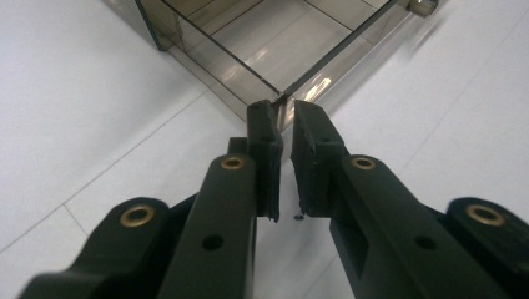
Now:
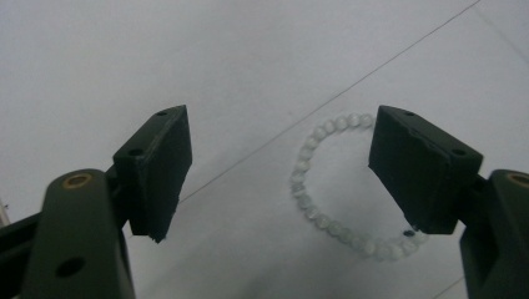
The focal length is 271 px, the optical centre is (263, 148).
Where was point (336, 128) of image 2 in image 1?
out of view
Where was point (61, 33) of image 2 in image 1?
out of view
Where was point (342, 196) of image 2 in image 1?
out of view
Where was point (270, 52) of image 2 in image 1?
out of view
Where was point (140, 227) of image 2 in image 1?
on the gripper
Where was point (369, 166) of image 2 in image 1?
on the gripper
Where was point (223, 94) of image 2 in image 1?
out of view
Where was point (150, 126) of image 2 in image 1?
on the gripper
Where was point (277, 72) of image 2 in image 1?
out of view
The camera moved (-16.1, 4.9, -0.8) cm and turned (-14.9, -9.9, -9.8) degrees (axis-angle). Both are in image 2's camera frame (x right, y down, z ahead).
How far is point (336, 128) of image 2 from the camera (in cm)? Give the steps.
In image 1: out of view, so can't triangulate
Depth ≈ 12.4 cm
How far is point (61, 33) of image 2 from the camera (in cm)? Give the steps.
In image 1: out of view, so can't triangulate
Depth ≈ 14.9 cm
